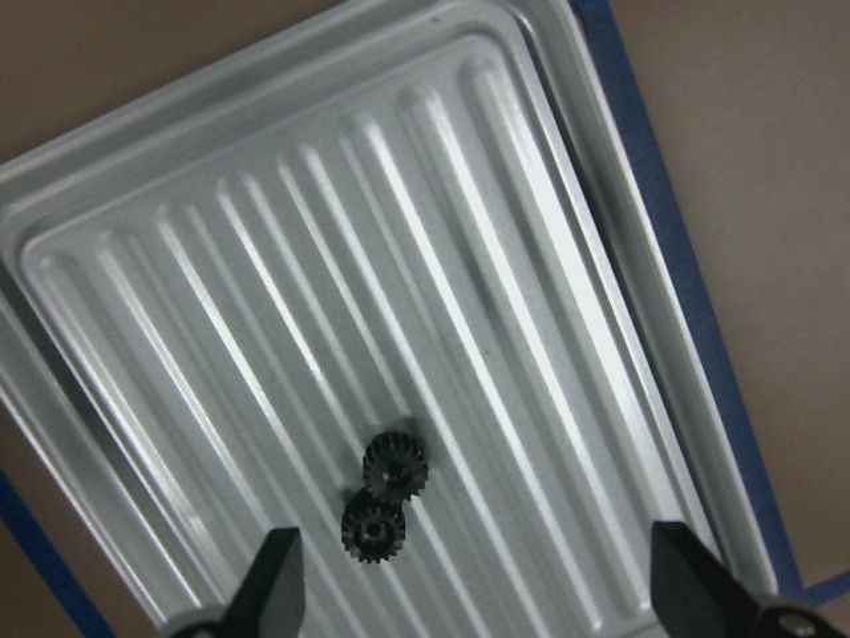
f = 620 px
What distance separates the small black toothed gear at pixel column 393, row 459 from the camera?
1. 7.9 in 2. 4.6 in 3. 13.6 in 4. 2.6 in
1
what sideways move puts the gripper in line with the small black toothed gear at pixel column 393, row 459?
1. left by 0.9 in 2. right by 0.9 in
1
